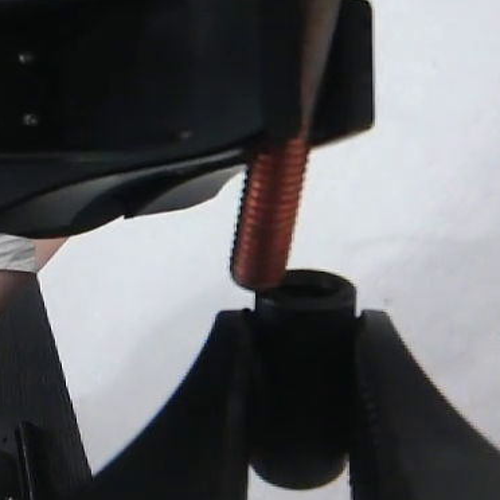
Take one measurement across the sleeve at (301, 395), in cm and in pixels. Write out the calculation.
Real size ~ 3.5 cm
Edges: (298, 490), (305, 271)
Size in the image = sqrt((305 - 298)**2 + (490 - 271)**2) = 219 px
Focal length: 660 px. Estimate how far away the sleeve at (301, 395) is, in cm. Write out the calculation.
Depth = focal length * real size / size in the image = 660 * 3.5 / 219 = 10.5 cm
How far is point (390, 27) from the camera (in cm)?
53.0
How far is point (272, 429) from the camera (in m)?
0.103
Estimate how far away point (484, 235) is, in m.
0.335
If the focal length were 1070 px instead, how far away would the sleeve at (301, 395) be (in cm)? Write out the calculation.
Depth = focal length * real size / size in the image = 1070 * 3.5 / 219 = 17.1 cm
